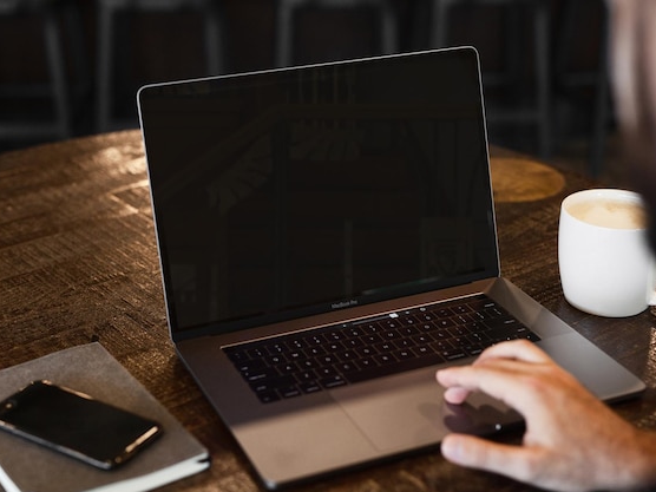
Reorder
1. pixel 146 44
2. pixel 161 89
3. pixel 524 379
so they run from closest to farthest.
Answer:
pixel 524 379, pixel 161 89, pixel 146 44

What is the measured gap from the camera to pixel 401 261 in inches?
42.8

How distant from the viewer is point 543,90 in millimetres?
3088

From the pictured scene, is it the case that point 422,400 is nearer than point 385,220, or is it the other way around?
point 422,400

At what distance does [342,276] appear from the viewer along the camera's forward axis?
107 centimetres

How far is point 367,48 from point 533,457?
272 cm

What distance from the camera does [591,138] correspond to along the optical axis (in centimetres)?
361

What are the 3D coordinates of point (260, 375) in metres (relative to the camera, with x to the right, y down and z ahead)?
(-0.07, 0.13, 0.94)

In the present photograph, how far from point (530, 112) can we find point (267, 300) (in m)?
2.29

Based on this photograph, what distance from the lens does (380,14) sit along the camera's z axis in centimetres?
291

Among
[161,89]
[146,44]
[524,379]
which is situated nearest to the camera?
[524,379]

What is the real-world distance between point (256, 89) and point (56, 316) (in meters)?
0.34

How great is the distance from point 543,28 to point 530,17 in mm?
435

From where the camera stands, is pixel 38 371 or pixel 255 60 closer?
pixel 38 371

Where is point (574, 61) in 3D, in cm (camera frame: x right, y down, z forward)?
(92, -69, 359)

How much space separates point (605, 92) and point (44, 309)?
2727 mm

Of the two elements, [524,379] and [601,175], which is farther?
[601,175]

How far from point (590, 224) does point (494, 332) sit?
0.53ft

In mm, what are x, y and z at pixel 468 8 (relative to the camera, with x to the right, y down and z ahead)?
(489, -823, 3328)

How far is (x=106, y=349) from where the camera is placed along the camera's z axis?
1.02 meters

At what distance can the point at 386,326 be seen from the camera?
3.37ft

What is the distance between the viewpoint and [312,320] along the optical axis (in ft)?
3.40

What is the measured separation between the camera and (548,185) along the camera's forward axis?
1.44m
